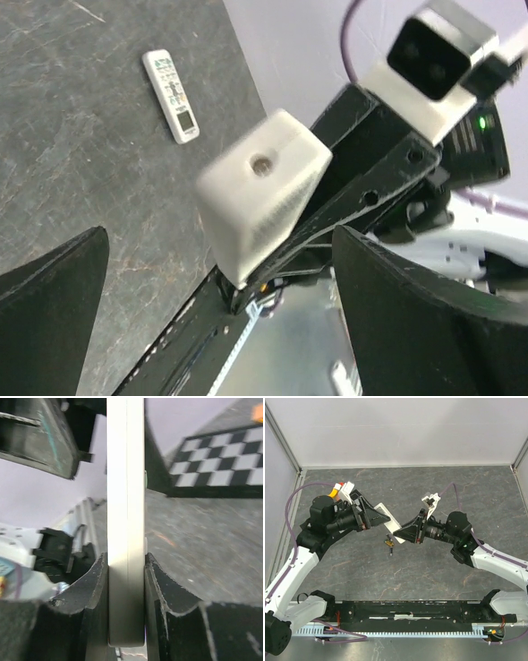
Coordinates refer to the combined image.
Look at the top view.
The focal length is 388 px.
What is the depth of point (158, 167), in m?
0.52
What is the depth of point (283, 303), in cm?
72.4
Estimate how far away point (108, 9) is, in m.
0.50
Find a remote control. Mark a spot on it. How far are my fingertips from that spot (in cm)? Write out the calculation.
Where the fingertips would meet: pixel (218, 230), depth ≈ 14.9 cm
Remote control: pixel (171, 96), depth ≈ 53.8 cm
Ahead = object depth - fingertip depth = 53.8 - 14.9 = 38.9 cm
Right of the fingertips ≈ -7.1 cm
Down from the fingertips ≈ -13.8 cm
Straight-line distance = √(ahead² + right² + down²) = √(38.9² + (-7.1)² + (-13.8)²) = 41.9 cm
